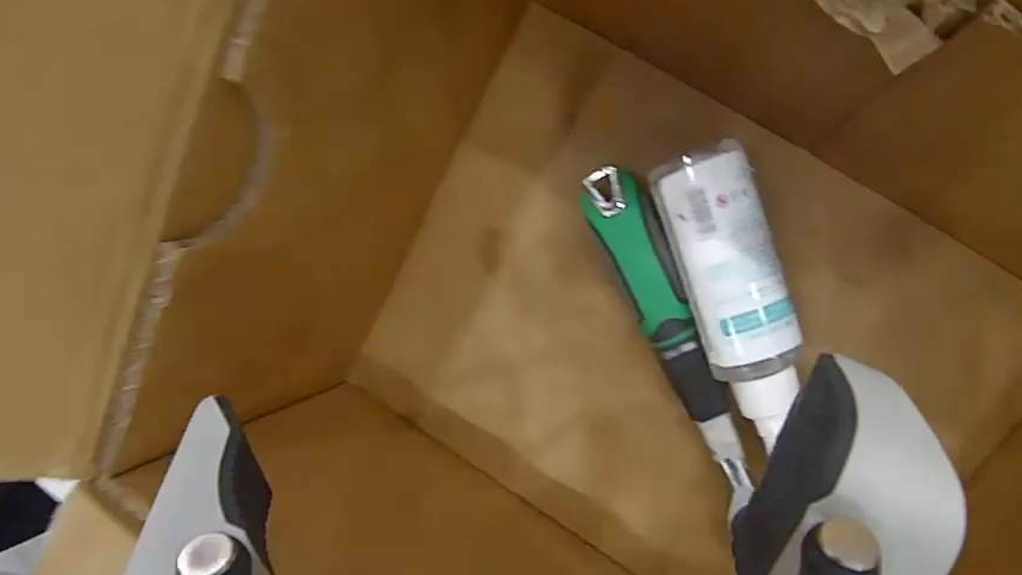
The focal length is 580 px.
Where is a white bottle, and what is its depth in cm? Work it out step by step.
Position in the image: (703, 193)
Edge pixels: (694, 311), (784, 282)
Apparent size = √((784 − 694)² + (311 − 282)²) = 95 px
True size ≈ 3.9 cm
Distance from the camera = focal length × true size ÷ apparent size = 580 × 3.9 ÷ 95 = 23.8 cm
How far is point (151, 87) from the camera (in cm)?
15.1
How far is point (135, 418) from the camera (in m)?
0.203
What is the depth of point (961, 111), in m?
0.145
